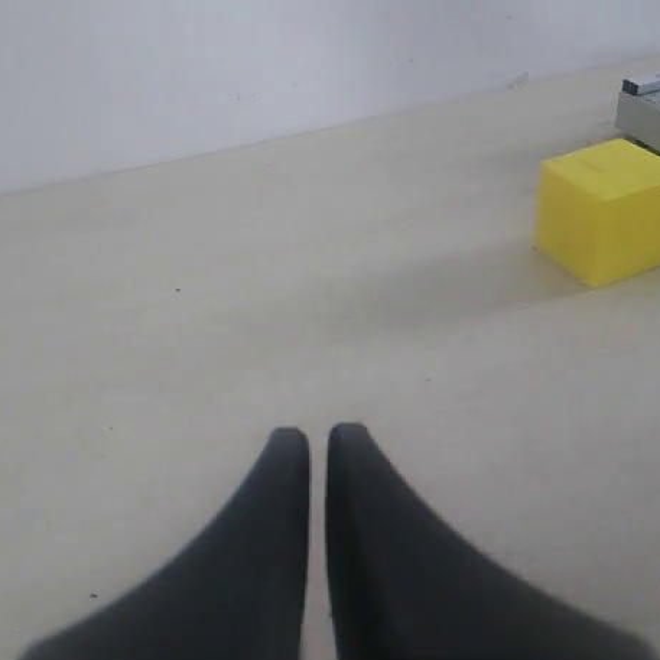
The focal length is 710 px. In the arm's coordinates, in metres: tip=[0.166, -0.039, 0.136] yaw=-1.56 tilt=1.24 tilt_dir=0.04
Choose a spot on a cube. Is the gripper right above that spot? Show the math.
Cube: at (614, 201)
Spot straight below the gripper: below the picture
Gap right in the picture ≈ 0.153 m
Gap up in the picture ≈ 0.274 m
Picture right, in the arm's axes = (cos(yaw), sin(yaw)) = (cos(-1.56), sin(-1.56)) = (0.011, -1.000)
Picture up, in the arm's axes = (-sin(yaw), cos(yaw)) = (1.000, 0.011)
Move = gap right × picture right + gap up × picture up = 0.153 × (0.011, -1.000) + 0.274 × (1.000, 0.011) = (0.276, -0.150) m
Goal = tip + move = (0.166, -0.039) + (0.276, -0.150) = (0.442, -0.189) m
Length of the move = √(0.276² + (-0.150)²) = 0.314 m
Lined up (within 0.02 m)? 0.314 ≥ 0.02, so no
